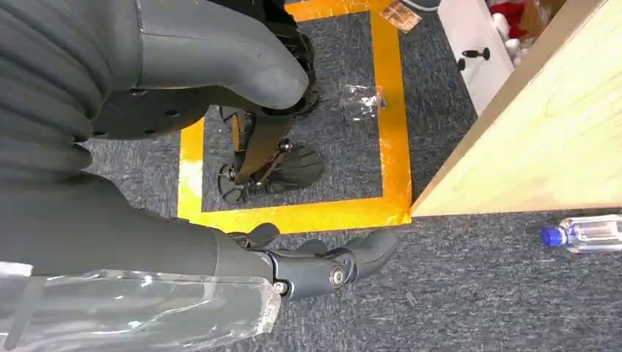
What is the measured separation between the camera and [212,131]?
0.79 m

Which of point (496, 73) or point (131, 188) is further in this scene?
point (131, 188)

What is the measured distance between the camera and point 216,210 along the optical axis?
743 millimetres

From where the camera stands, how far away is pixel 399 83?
0.73 m

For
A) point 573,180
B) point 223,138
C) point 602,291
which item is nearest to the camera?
point 573,180

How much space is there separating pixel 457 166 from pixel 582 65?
0.543 feet

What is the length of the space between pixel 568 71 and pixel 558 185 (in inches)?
12.61

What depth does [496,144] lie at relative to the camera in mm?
242

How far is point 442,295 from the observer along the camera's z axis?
24.06 inches

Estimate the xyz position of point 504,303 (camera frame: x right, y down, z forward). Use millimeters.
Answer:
(362, 236, 590)

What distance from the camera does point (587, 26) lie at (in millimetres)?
117

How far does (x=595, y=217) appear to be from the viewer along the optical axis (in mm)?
567

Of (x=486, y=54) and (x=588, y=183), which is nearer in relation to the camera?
(x=588, y=183)

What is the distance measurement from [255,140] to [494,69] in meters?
0.46

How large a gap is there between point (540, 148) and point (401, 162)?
0.43 metres

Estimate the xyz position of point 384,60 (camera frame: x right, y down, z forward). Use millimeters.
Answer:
(173, -279, 747)

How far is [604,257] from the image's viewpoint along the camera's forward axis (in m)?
0.58

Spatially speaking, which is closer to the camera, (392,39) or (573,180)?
(573,180)

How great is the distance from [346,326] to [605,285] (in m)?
0.48

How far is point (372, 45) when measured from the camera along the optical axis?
2.498 ft

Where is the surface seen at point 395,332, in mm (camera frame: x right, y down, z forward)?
(163, 299, 611)

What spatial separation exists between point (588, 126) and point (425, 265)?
46.9 centimetres

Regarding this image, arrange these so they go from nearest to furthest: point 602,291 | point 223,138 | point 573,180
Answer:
point 573,180
point 602,291
point 223,138
